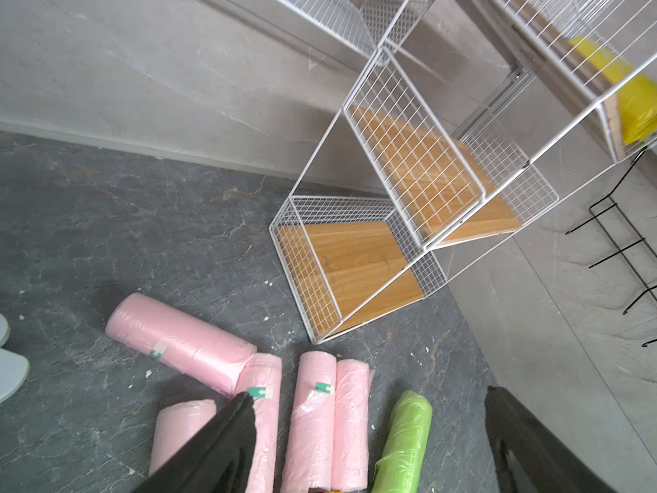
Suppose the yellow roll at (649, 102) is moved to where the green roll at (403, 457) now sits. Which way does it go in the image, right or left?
Left

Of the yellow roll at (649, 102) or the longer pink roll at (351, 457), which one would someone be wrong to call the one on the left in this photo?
The yellow roll

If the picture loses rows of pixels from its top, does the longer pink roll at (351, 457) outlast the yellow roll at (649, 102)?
Yes

